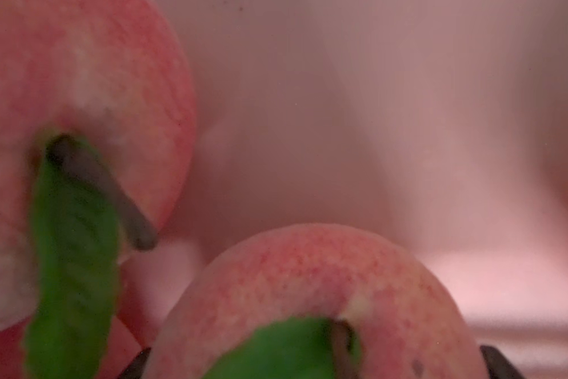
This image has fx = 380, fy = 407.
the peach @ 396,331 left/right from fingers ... Right: 1.5 cm
